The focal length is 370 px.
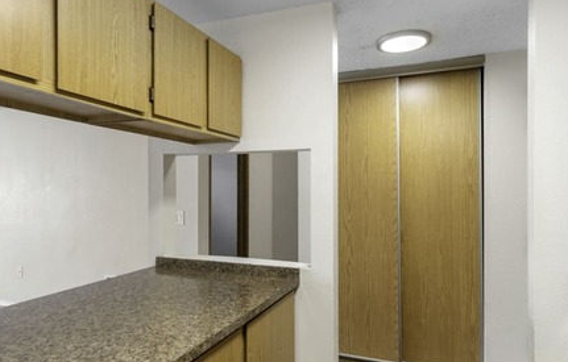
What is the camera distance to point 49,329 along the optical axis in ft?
3.94

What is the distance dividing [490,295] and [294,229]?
1.85 m

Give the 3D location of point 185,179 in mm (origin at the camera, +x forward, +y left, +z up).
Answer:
(3277, 879, 8)

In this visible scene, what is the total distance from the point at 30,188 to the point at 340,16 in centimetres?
419

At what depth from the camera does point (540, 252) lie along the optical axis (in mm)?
1770

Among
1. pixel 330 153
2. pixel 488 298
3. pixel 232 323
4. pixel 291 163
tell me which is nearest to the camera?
pixel 232 323

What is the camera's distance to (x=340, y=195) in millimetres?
3184

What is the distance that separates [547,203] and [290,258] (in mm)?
2518

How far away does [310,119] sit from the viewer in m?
2.09

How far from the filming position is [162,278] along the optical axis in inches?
80.0

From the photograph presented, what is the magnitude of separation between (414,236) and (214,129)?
1.89 m

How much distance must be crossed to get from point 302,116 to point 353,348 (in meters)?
2.08

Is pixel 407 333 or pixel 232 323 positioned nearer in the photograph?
pixel 232 323

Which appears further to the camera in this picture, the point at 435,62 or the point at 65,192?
the point at 65,192

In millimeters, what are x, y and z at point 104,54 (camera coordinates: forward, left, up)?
(1284, 618, 433)

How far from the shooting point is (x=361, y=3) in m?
2.13

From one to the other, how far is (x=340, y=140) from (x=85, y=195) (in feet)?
9.39

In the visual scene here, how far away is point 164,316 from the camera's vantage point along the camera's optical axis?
4.45ft

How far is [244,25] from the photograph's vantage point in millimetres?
2252

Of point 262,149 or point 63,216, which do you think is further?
point 63,216

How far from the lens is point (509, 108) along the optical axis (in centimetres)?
278

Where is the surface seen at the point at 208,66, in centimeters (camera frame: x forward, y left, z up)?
(190, 38, 58)

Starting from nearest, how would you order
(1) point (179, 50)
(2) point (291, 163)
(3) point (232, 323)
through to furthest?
1. (3) point (232, 323)
2. (1) point (179, 50)
3. (2) point (291, 163)
